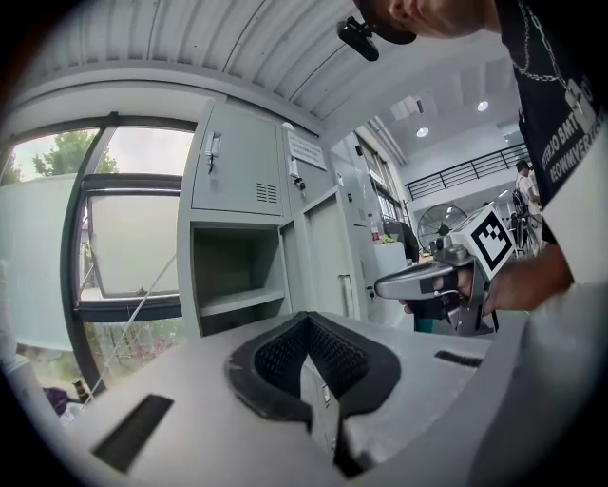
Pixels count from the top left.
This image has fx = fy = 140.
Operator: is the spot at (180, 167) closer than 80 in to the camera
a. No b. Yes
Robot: b
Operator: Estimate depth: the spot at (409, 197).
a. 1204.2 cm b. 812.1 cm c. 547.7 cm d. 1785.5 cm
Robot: c
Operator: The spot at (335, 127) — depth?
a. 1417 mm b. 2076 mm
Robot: a
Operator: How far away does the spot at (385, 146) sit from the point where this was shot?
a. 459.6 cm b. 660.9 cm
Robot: a
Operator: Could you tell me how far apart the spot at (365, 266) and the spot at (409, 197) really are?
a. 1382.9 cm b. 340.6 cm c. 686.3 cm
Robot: c
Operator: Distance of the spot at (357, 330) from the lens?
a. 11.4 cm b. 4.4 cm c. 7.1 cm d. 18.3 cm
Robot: c
